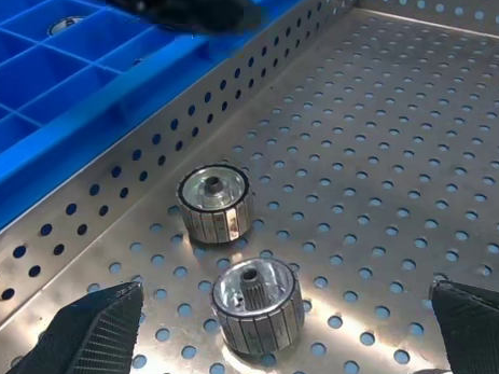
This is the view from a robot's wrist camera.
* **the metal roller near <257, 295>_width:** 0.039 m.
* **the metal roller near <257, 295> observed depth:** 0.193 m.
